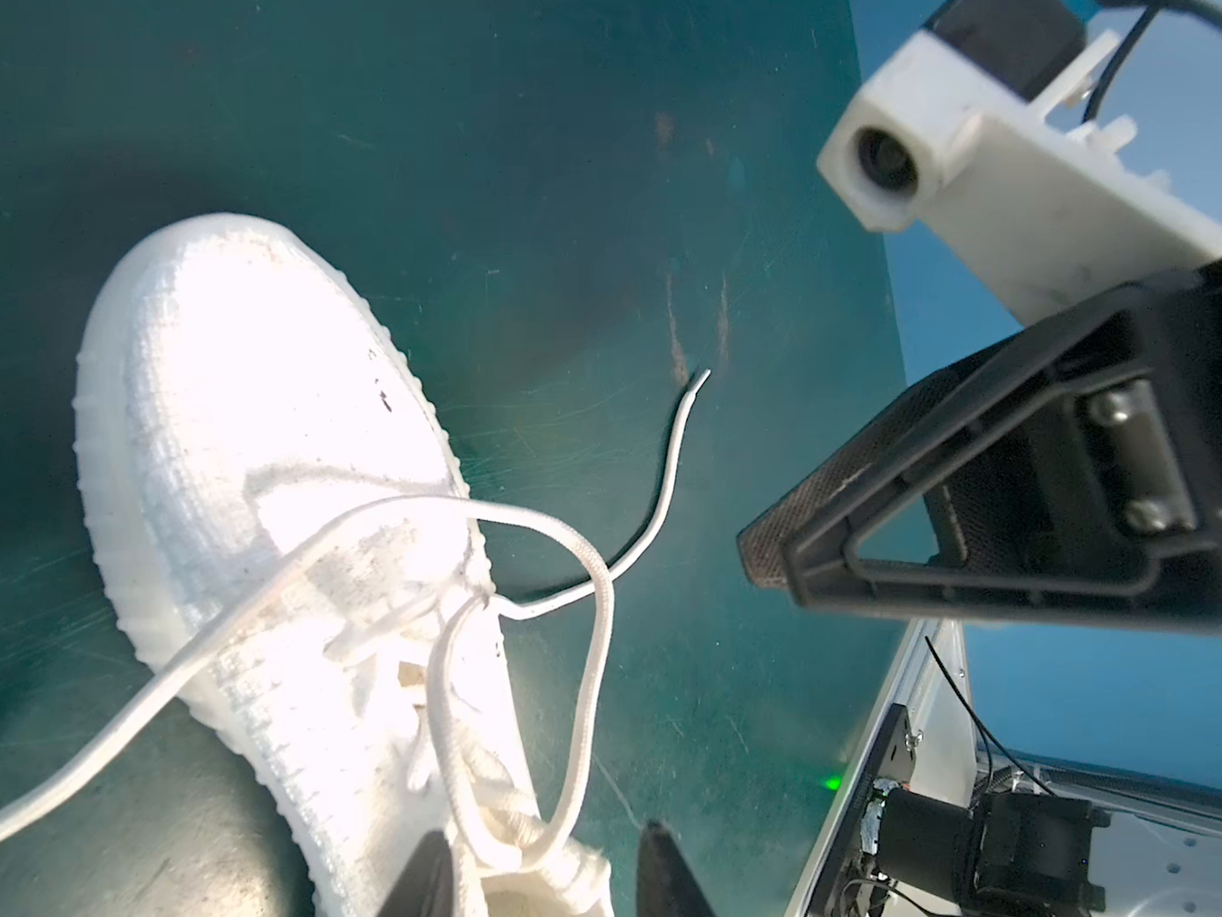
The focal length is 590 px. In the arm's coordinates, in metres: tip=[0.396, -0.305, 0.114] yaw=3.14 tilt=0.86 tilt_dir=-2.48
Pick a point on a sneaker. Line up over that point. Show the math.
Sneaker: pixel (258, 417)
Spot straight below the gripper: (365, 744)
Offset right in the image ~ -0.021 m
Offset up in the image ~ 0.070 m
Image right, in the arm's axes = (cos(yaw), sin(yaw)) = (cos(3.14), sin(3.14)) = (-1.000, 0.002)
Image up, in the arm's axes = (-sin(yaw), cos(yaw)) = (-0.002, -1.000)
Move = offset right * image right + offset up * image up = -0.021 * (-1.000, 0.002) + 0.070 * (-0.002, -1.000) = (0.021, -0.070) m
Target = tip + move = (0.396, -0.305) + (0.021, -0.070) = (0.417, -0.375) m
Length of the move = sqrt(0.021**2 + (-0.070)**2) = 0.073 m
Lined up before the move (within 0.02 m)? 0.073 >= 0.02, so no
